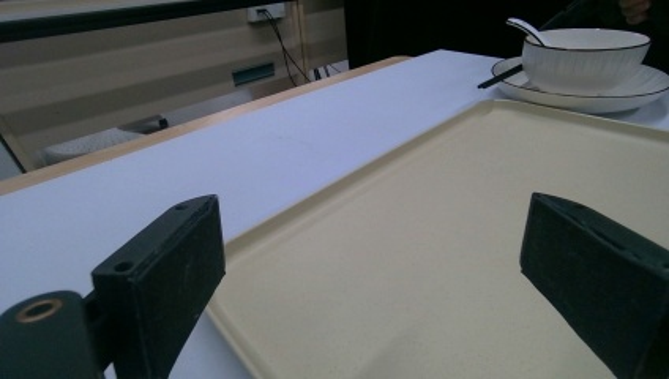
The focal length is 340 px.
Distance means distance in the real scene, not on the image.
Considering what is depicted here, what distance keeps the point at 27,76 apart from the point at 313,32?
3.338 ft

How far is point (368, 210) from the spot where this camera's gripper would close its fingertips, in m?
0.14

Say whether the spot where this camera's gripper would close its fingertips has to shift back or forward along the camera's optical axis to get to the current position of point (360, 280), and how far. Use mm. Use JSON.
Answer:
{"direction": "forward", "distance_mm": 88}

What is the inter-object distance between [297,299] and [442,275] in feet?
0.28

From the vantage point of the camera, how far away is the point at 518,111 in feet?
1.25

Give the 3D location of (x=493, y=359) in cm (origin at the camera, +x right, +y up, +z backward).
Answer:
(7.3, -7.8, -15.7)

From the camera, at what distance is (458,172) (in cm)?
29.0

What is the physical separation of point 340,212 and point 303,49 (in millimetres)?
1410

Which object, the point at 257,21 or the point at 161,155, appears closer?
the point at 161,155

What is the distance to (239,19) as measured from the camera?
4.260 feet

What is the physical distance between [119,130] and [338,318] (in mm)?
1396

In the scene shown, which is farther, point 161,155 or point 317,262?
point 161,155

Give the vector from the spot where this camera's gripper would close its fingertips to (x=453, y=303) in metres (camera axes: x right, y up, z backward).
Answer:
(0.054, -0.054, -0.070)

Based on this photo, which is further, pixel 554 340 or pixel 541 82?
pixel 541 82

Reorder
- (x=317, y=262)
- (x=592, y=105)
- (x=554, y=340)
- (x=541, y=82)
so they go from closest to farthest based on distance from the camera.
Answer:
(x=554, y=340) < (x=317, y=262) < (x=592, y=105) < (x=541, y=82)

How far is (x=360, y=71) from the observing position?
0.64 meters

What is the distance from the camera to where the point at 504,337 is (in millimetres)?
166

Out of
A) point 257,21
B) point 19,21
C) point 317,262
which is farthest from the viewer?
point 257,21

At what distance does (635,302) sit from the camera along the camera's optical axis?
64 millimetres

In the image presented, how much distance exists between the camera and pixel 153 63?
1.21 meters

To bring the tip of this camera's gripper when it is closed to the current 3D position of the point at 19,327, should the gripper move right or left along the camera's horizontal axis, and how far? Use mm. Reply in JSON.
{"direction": "left", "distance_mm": 57}

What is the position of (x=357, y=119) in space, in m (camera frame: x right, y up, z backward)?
(0.027, 0.083, -0.405)

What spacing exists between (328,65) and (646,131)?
144.4cm

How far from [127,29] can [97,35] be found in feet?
0.30

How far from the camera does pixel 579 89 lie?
0.35 meters

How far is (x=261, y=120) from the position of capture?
0.42 m

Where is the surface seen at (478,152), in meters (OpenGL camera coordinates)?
(0.133, 0.035, -0.316)
